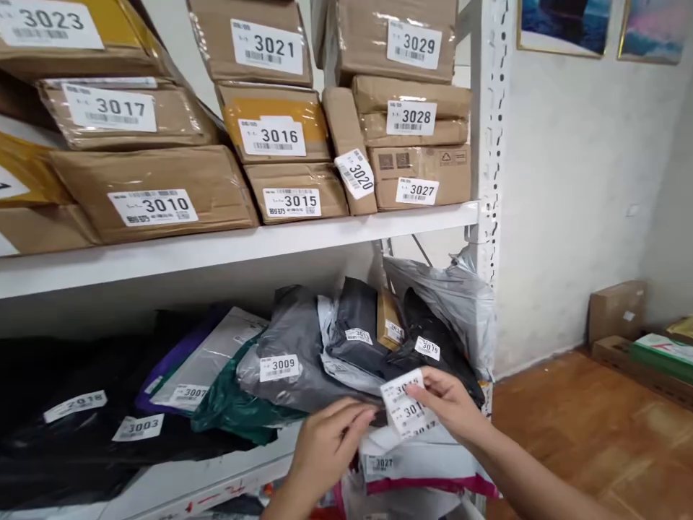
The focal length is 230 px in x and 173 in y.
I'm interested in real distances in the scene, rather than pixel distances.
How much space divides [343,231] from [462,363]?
0.53m

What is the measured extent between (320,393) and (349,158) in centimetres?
46.0

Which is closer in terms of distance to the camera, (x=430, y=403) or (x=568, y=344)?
(x=430, y=403)

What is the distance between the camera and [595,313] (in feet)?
5.05

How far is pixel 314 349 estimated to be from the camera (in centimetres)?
44.3

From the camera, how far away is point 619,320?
1671 millimetres

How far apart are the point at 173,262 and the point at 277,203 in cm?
14.4

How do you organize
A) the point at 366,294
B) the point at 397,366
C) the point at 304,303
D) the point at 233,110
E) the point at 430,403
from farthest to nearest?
the point at 366,294 → the point at 304,303 → the point at 397,366 → the point at 430,403 → the point at 233,110

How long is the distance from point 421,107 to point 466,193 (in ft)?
0.48

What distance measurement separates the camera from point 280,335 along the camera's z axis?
441 millimetres

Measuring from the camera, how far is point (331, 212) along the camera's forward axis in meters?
0.28

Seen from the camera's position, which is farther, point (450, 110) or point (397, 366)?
point (397, 366)

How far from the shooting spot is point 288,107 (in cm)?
24.0

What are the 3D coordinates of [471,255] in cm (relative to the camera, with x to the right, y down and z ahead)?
(23.4, -1.0, 39.1)

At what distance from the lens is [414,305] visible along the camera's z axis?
0.59 m

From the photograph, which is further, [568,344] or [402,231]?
[568,344]

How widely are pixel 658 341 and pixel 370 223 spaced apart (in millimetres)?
2418

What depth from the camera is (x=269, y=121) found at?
9.35 inches

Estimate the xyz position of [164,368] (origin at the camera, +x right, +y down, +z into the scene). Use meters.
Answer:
(-0.361, 0.291, 0.513)

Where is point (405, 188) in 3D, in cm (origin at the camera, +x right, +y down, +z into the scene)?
(7.8, -12.3, 28.4)

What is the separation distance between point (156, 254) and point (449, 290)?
1.619 feet

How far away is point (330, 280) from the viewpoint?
2.721 feet

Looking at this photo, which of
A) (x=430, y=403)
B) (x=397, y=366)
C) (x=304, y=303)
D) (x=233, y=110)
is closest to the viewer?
(x=233, y=110)
